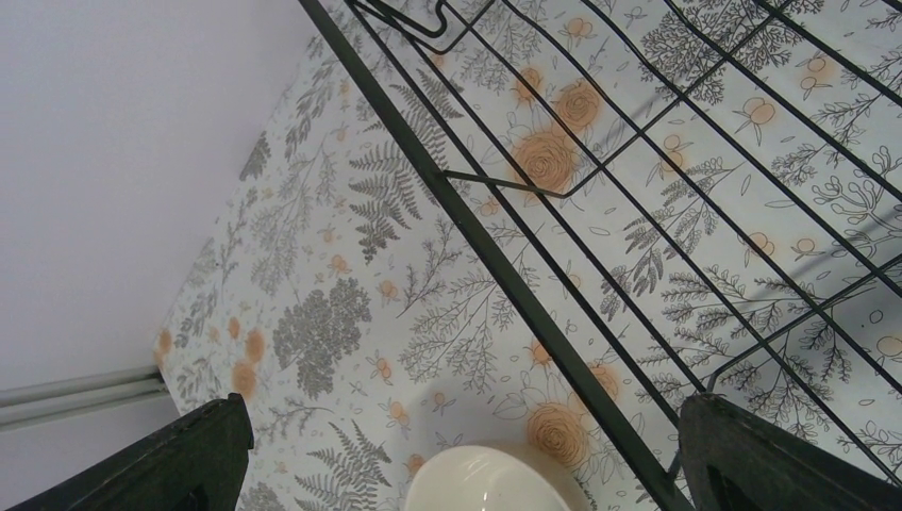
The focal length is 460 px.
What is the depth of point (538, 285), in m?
0.297
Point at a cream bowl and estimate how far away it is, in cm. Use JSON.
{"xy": [495, 480], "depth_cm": 29.3}
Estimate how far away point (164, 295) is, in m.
0.521
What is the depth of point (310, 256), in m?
0.414
